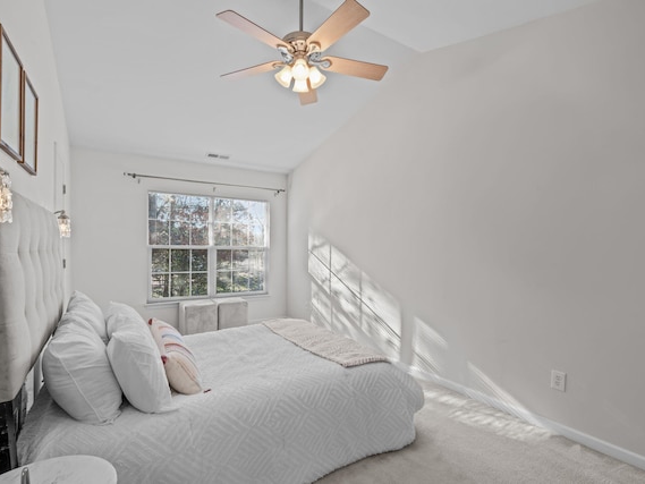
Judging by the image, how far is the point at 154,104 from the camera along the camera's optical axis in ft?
11.3

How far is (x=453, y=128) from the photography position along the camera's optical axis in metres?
3.08

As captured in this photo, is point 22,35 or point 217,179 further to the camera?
point 217,179

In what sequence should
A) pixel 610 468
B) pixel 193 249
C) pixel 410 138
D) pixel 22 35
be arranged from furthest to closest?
pixel 193 249, pixel 410 138, pixel 610 468, pixel 22 35

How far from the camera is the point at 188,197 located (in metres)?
4.72

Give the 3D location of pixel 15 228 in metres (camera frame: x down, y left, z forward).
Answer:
(-0.05, 1.07, 1.22)

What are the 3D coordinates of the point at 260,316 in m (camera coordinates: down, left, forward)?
(1.09, 0.91, 5.23)

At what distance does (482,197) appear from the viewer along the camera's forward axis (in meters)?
2.88

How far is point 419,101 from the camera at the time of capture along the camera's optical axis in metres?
3.36

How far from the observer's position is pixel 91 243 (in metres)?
4.06

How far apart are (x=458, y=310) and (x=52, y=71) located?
3646 mm

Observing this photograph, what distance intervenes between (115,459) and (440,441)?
1.87 meters

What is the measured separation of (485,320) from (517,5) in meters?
2.19

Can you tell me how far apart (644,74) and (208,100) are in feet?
10.7

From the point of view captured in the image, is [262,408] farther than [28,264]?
Yes

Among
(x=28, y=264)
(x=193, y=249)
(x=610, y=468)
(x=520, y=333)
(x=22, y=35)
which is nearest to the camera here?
(x=28, y=264)

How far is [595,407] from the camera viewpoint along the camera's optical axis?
2275 mm

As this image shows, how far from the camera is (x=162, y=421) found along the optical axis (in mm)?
1547

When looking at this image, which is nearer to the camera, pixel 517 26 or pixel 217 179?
pixel 517 26

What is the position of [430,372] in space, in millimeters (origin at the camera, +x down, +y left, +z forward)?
(1171, -964, 3277)

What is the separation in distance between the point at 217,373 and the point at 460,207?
2.25m

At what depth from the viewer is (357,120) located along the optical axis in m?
4.07

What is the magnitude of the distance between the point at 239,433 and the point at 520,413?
82.0 inches
